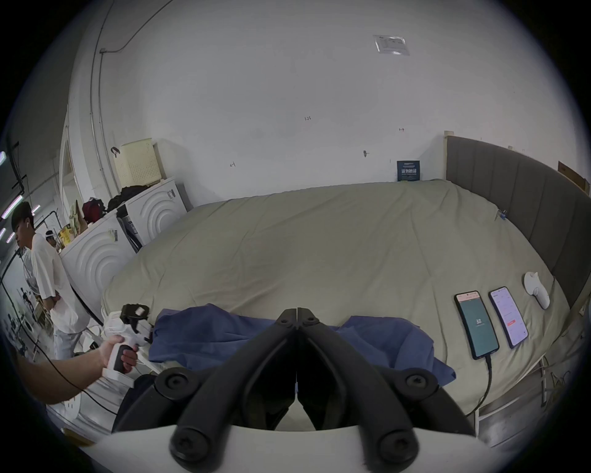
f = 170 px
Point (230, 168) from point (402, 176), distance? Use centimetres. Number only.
129.1
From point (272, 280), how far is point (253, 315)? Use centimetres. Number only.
11.3
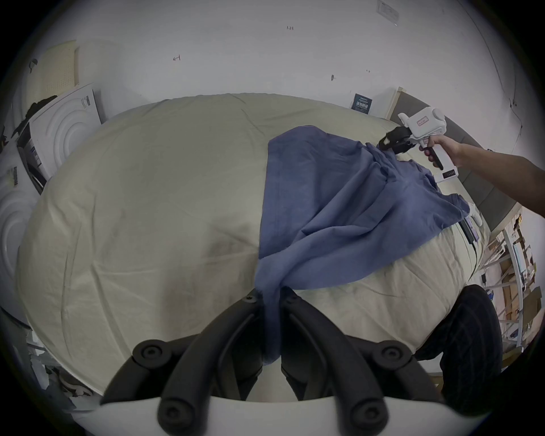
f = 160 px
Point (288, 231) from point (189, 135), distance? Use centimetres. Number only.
32.9
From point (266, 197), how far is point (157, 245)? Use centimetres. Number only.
15.2
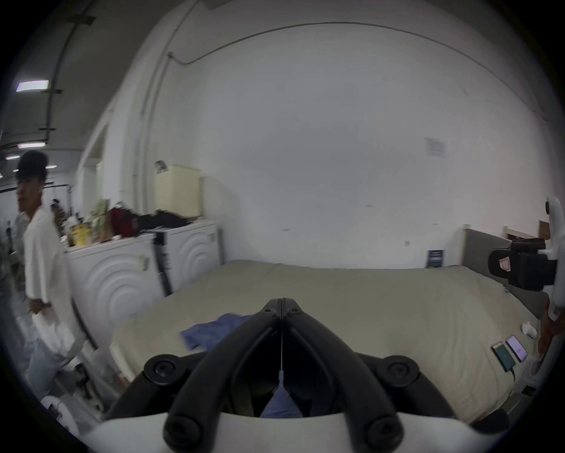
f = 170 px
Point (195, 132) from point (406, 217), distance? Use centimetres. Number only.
229.5
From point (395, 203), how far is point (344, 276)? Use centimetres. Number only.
66.8
